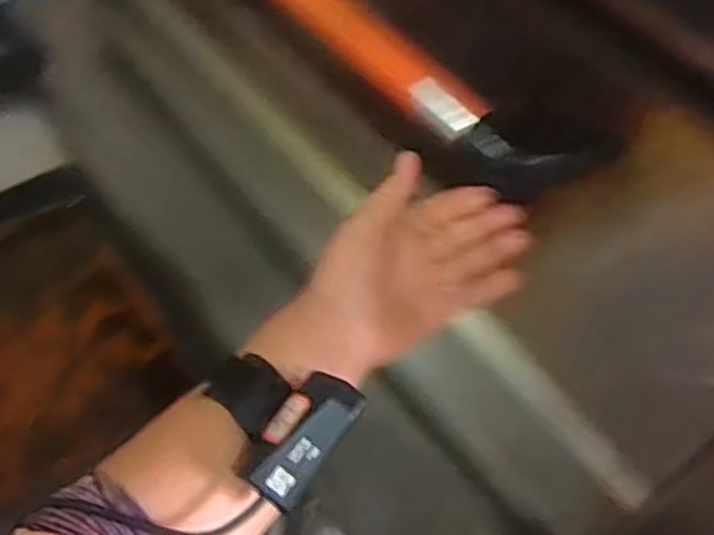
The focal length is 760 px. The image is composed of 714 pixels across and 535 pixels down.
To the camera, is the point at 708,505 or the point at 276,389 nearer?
the point at 276,389

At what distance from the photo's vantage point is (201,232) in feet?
3.23

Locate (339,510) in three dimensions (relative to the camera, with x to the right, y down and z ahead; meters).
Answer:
(-0.019, 0.270, 0.824)

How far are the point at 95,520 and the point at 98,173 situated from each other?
68.6 cm

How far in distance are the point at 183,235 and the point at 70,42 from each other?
0.47 metres

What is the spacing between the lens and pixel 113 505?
356 millimetres

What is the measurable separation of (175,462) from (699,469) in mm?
399

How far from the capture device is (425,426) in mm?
830

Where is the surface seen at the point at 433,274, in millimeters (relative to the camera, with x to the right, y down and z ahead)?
(45, 6, 482)

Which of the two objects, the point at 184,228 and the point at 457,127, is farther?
the point at 184,228

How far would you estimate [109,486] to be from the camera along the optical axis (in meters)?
0.36

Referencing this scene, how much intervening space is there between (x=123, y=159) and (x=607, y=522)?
2.286 feet

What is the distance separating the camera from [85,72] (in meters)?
1.21

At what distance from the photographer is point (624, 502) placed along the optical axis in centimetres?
67.8

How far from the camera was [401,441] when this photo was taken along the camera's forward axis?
83.1 cm

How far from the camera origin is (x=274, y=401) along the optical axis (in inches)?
15.54

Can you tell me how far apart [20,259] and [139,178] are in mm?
184

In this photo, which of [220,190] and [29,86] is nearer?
[220,190]

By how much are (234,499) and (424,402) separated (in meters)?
0.47

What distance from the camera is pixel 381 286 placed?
0.45 meters

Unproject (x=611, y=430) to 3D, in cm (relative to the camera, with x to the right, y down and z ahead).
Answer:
(26.9, 17.8, 85.4)

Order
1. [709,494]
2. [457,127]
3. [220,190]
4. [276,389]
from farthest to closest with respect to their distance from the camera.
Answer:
1. [220,190]
2. [709,494]
3. [457,127]
4. [276,389]

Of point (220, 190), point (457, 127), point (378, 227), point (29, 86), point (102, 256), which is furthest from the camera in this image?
point (29, 86)
